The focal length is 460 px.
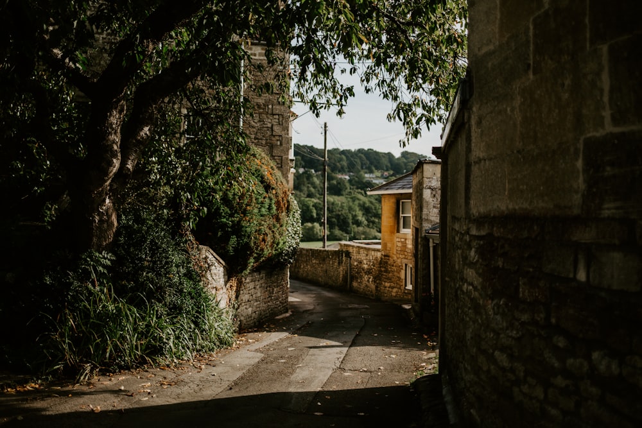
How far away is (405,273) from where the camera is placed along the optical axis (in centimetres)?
2053

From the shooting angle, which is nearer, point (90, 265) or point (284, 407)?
point (284, 407)

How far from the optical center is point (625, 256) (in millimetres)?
2410

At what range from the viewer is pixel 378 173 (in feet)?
221

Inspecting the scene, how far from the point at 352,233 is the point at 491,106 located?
45653 millimetres

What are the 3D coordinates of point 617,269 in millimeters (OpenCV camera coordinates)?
(1579, 297, 2449)

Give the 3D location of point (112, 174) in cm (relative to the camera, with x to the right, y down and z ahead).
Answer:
(-344, -65, 760)

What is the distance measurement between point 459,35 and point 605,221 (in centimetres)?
669

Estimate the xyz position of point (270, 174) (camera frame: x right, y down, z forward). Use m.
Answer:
(-1.47, -1.15, 13.47)

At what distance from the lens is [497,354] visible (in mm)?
3680

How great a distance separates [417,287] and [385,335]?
361 centimetres

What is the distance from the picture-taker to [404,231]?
20969mm

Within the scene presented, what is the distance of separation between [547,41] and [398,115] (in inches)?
242

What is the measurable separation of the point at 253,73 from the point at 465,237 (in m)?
12.9

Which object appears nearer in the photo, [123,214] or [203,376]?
[203,376]

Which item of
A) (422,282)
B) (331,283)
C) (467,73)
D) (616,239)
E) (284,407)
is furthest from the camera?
(331,283)

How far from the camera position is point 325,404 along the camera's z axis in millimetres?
6098

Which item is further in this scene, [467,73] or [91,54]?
[91,54]

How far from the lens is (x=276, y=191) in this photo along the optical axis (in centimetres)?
1330

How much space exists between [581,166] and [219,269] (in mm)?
9269

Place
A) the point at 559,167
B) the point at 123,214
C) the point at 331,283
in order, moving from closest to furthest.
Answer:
1. the point at 559,167
2. the point at 123,214
3. the point at 331,283

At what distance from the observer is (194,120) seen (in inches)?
336

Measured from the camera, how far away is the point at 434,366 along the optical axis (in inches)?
309
